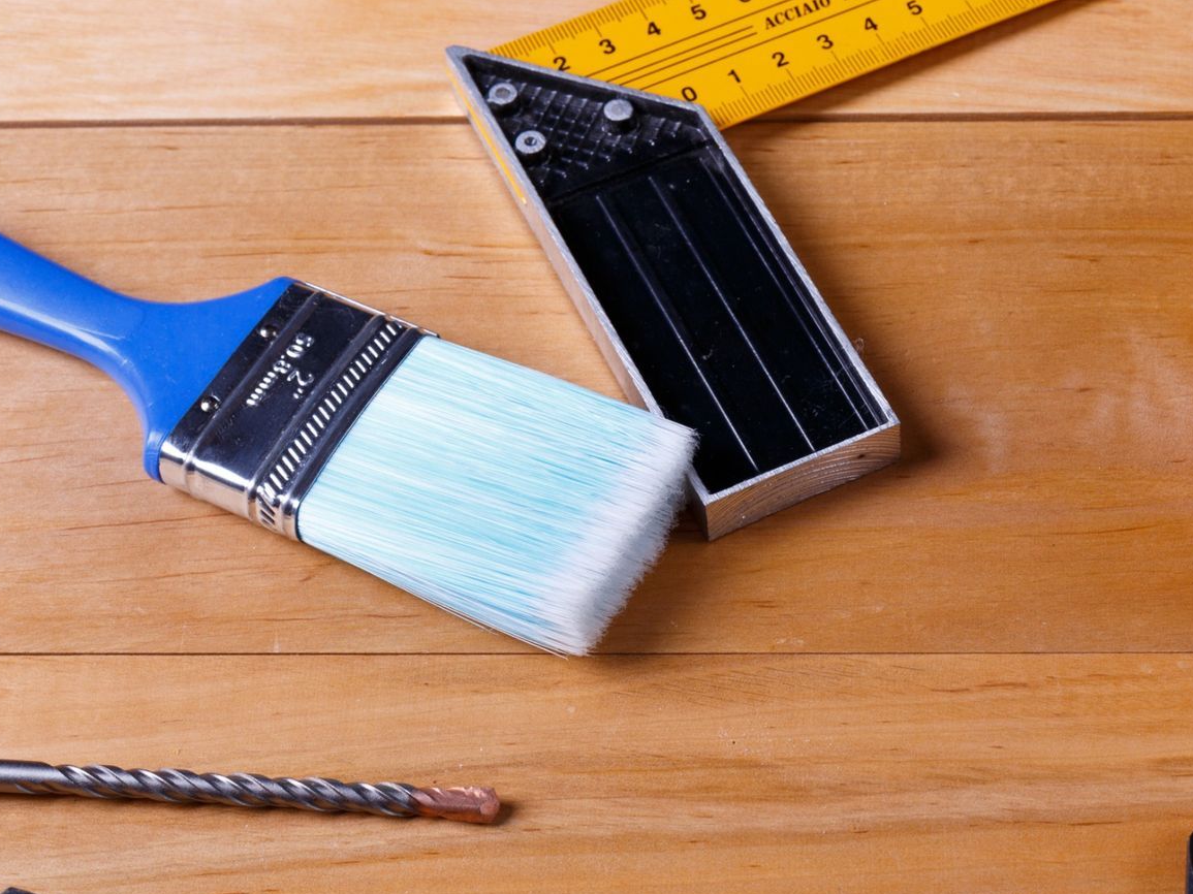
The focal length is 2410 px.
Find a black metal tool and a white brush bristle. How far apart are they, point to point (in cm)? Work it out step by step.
Black metal tool: at (684, 285), depth: about 48.3 cm
White brush bristle: at (501, 492), depth: about 45.0 cm
Difference in the image plane: about 5.3 cm
Depth difference = 48.3 - 45.0 = 3.3 cm
Total distance = sqrt(difference in the image plane^2 + depth difference^2) = sqrt(5.3^2 + 3.3^2) = 6.2 cm
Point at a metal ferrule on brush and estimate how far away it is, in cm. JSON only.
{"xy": [283, 406], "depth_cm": 46.1}
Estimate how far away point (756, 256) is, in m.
0.487
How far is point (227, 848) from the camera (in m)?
0.436
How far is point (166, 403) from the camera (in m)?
0.465
